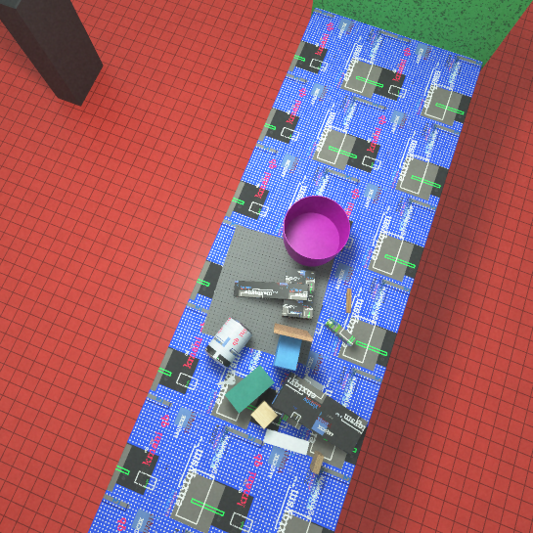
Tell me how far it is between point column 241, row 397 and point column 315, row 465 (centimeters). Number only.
23.0
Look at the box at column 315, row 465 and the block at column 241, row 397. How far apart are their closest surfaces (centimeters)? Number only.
18.9
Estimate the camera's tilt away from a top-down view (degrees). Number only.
13
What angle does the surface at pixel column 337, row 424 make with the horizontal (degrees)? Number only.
19
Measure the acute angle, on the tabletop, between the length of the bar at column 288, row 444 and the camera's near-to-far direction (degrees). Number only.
79
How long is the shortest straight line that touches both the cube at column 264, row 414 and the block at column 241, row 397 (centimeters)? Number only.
1.8
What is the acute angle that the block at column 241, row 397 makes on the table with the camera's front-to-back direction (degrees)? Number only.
46
